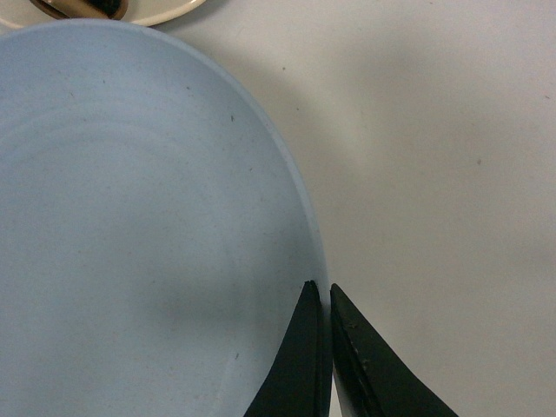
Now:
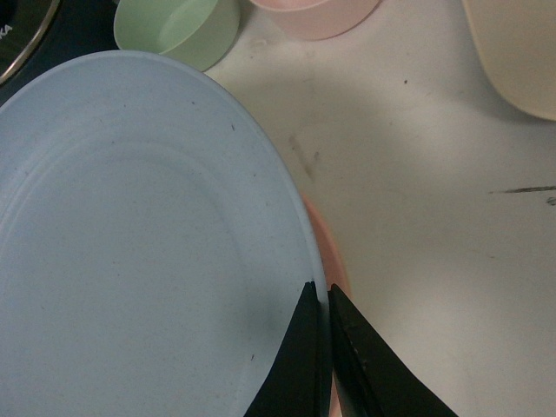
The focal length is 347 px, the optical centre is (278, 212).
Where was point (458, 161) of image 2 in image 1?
out of view
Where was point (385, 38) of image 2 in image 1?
out of view
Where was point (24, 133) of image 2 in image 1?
out of view
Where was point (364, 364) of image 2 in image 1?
on the gripper
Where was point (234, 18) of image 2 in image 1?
out of view
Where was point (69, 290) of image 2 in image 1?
out of view
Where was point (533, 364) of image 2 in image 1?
out of view
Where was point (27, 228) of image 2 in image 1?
out of view
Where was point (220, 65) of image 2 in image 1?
out of view
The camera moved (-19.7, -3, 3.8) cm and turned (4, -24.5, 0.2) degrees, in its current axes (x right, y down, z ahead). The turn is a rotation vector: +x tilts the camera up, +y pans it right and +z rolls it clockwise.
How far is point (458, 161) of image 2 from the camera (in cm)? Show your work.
In image 1: out of view, so can't triangulate
Depth by eye ≈ 20.1 cm
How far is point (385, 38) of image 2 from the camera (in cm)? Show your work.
In image 1: out of view, so can't triangulate
Depth by eye ≈ 24.6 cm
